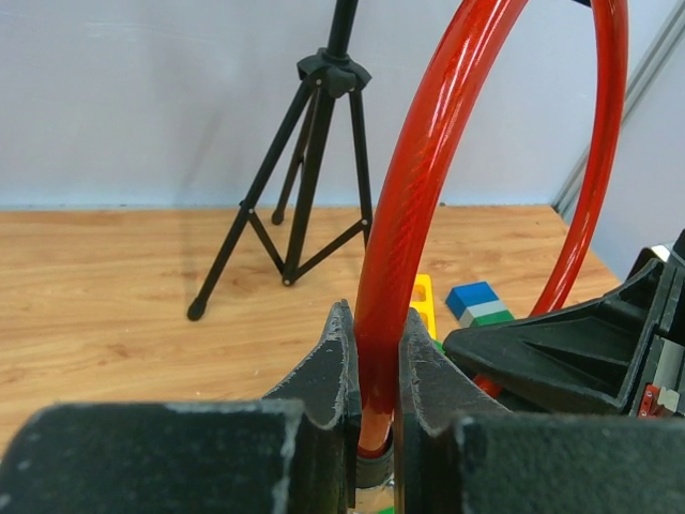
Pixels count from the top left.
* **the spot at pixel (578, 237) to the spot at pixel (553, 131) straight line (centimeters):** 70
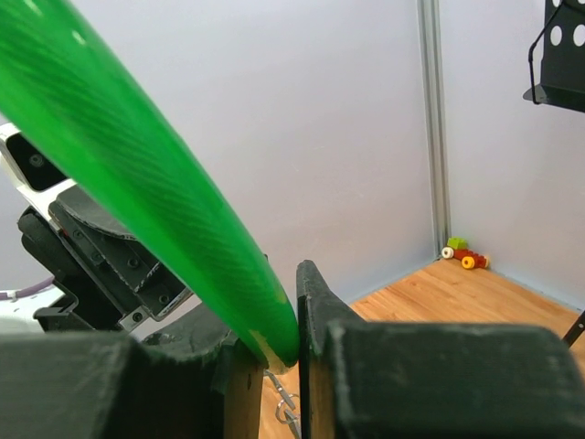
* **the spot at pixel (233, 300) to the spot at pixel (528, 48) straight line (centimeters):** 78
